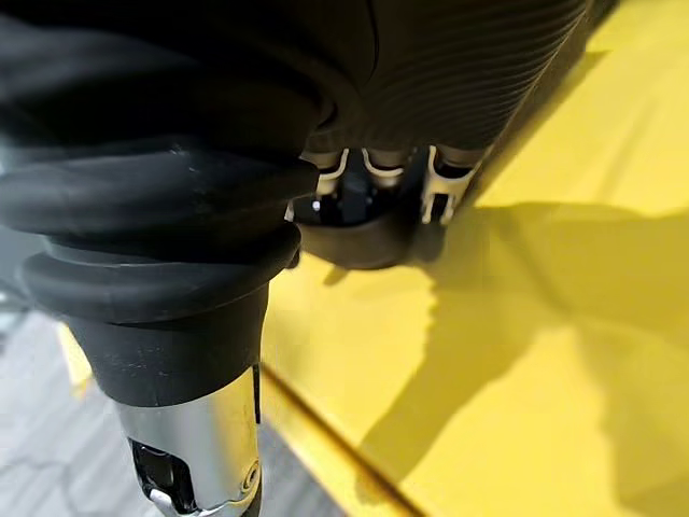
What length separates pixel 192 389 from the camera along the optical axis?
0.210 feet

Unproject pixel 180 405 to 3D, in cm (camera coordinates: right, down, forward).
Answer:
(-3.0, 2.6, 6.5)

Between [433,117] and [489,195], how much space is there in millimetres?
105

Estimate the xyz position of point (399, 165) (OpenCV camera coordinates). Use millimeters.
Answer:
(25, -40, 124)

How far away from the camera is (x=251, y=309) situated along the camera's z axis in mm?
64

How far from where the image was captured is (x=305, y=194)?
62 millimetres

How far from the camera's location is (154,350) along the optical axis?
5.8cm

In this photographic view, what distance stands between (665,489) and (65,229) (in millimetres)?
151

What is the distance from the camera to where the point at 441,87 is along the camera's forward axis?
0.219ft

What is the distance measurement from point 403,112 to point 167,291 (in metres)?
0.060

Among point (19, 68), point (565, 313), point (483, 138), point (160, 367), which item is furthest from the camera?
point (565, 313)

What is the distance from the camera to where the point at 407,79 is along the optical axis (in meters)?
0.064

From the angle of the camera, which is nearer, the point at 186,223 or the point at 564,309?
the point at 186,223

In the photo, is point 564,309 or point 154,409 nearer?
point 154,409

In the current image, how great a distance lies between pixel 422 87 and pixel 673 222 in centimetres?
12.0

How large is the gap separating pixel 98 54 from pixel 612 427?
148 millimetres

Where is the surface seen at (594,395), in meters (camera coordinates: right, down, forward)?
(0.084, 0.040, 0.106)

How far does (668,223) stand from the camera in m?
0.119

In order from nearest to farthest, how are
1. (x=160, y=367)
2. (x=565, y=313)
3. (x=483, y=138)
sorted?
(x=160, y=367) → (x=483, y=138) → (x=565, y=313)

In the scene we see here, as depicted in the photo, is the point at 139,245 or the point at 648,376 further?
the point at 648,376

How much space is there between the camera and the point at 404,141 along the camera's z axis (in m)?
0.084

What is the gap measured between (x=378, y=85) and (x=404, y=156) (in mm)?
56

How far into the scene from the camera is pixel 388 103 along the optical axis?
0.070m
